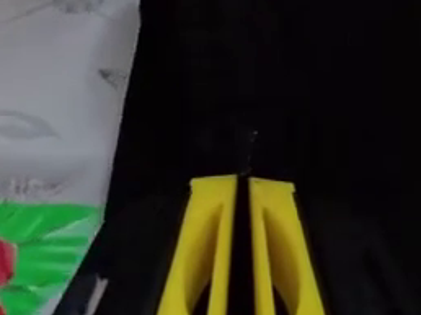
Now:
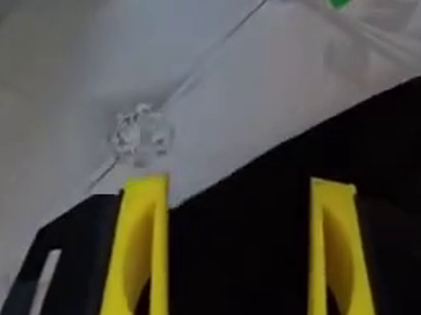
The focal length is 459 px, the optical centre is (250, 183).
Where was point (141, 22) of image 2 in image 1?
out of view
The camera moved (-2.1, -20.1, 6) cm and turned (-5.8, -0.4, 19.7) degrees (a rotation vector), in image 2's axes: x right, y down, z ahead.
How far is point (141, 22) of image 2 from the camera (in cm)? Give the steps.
Same point in image 1: out of view, so can't triangulate
Depth ≈ 28.7 cm
